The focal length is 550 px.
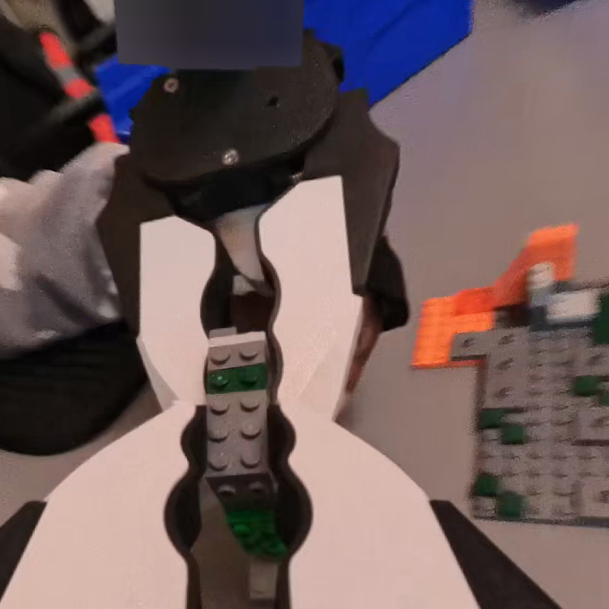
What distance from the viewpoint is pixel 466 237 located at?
343mm

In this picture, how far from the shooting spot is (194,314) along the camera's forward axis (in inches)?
6.77

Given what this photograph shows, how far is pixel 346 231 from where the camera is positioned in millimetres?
177

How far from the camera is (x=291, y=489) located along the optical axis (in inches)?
3.71

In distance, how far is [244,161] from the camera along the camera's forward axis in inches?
7.52

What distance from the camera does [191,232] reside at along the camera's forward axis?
0.187 m

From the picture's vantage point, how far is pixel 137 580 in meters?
0.070

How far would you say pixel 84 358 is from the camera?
1.089ft
